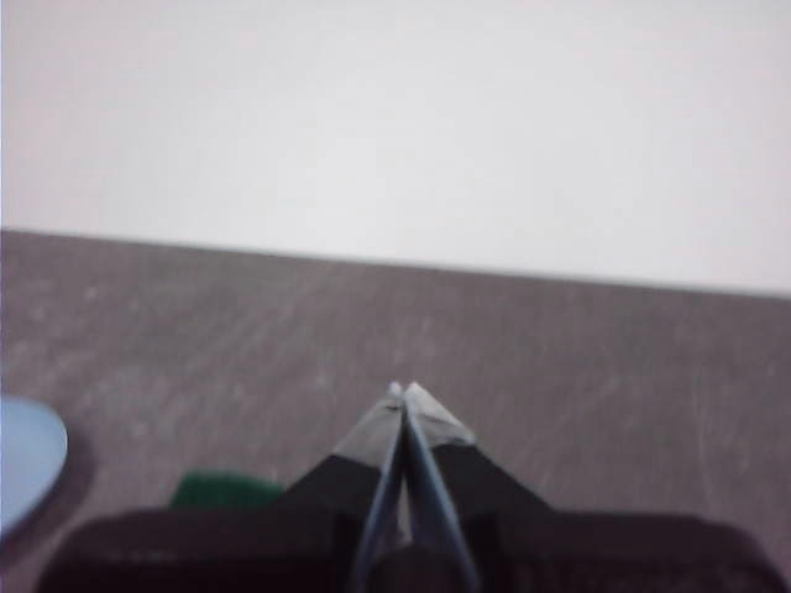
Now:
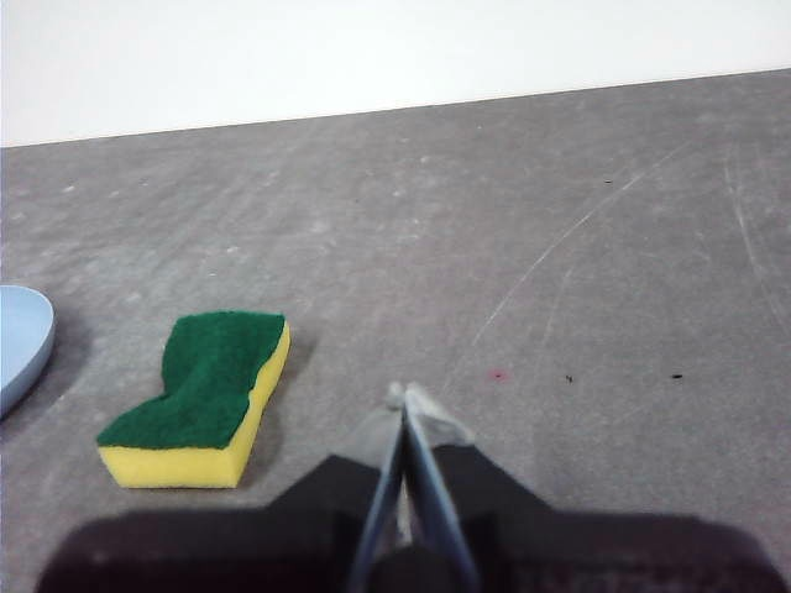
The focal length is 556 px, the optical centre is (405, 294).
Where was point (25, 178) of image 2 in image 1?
[49, 272]
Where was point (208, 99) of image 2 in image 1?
[237, 228]
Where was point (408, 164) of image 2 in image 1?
[411, 327]
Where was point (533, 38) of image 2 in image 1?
[534, 230]
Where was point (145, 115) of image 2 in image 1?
[175, 231]
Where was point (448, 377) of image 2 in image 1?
hidden
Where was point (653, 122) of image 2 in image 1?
[632, 326]
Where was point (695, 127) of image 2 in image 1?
[668, 339]
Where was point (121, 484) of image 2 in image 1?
out of view
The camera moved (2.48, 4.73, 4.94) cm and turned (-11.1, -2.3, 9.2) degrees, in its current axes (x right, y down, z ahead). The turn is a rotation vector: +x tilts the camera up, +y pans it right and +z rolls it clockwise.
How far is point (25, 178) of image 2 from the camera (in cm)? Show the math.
Same point in image 1: (49, 272)
Lens distortion: small
Without the rotation = (49, 272) rotated by (11.1, 2.3, -9.2) degrees = (67, 220)
Disparity in x = 67 - 25 = 42 px
Pixels from centre = 67 - 405 = -338 px
Depth = (focal length * move right - pixels from centre * move ahead) / disparity = (556 * 2.48 - (-338) * 4.94) / 42 = (1378.88 - (-1669.72)) / 42 = 3048.6 / 42 = 72.6 cm
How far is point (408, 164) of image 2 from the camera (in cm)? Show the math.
Same point in image 1: (411, 327)
Lens distortion: small
Without the rotation = (411, 327) rotated by (11.1, 2.3, -9.2) degrees = (430, 216)
Disparity in y = 216 - 164 = 52 px
Pixels from centre = 216 - 294 = -78 px
Depth = (focal length * move down - pixels from centre * move ahead) / disparity = (556 * 4.73 - (-78) * 4.94) / 52 = (2629.88 - (-385.32)) / 52 = 3015.2 / 52 = 58.0 cm
